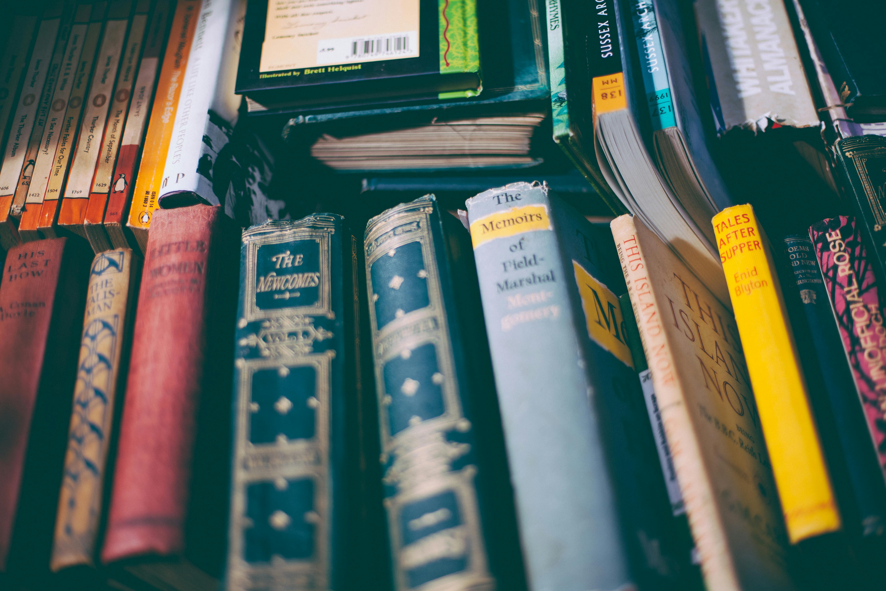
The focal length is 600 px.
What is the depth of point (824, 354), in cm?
31.1
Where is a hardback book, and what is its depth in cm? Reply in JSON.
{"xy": [775, 377], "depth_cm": 29.6}
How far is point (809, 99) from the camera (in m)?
0.403
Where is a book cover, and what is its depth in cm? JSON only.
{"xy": [178, 402], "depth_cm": 30.0}
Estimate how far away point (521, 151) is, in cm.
43.6
